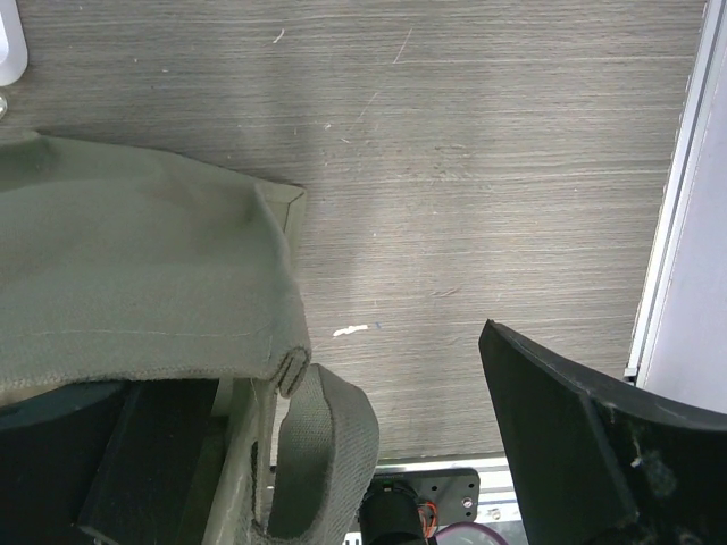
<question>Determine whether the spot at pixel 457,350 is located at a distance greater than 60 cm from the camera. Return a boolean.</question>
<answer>False</answer>
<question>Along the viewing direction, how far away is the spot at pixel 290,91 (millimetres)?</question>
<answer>341 mm.</answer>
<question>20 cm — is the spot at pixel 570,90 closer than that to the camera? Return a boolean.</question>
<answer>False</answer>
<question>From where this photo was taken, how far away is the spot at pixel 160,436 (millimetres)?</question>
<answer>101 mm.</answer>
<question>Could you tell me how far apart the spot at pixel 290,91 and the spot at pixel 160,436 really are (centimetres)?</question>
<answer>30.0 cm.</answer>
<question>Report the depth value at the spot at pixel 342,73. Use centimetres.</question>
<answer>34.0 cm.</answer>
